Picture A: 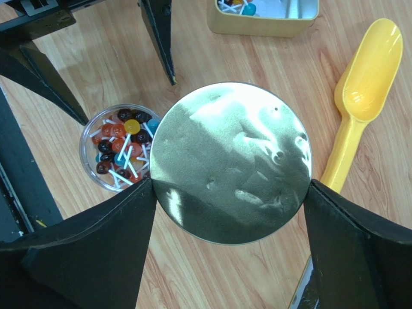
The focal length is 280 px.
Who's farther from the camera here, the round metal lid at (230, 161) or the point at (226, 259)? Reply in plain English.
In this photo, of the round metal lid at (230, 161) and the point at (226, 259), the more distant one is the point at (226, 259).
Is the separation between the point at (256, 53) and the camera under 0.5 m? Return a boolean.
true
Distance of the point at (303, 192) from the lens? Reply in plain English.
The depth at the point at (303, 192) is 0.131 m.
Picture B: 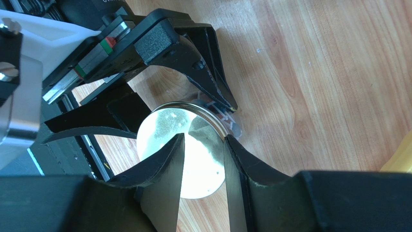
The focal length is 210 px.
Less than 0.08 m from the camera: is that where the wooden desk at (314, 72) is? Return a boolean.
false
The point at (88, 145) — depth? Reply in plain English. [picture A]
The picture puts the point at (88, 145) at a depth of 0.275 m.
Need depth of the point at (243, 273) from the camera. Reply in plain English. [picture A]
The camera is separated from the point at (243, 273) by 0.341 m.
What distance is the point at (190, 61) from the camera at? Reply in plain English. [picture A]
From the lens, the point at (190, 61) is about 0.321 m away.
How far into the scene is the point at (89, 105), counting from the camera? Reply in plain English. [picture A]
The depth at the point at (89, 105) is 0.307 m.
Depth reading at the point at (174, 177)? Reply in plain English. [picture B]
Seen from the camera, the point at (174, 177) lies at a depth of 0.106 m.
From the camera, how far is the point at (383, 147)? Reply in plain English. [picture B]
The depth at the point at (383, 147) is 0.173 m.
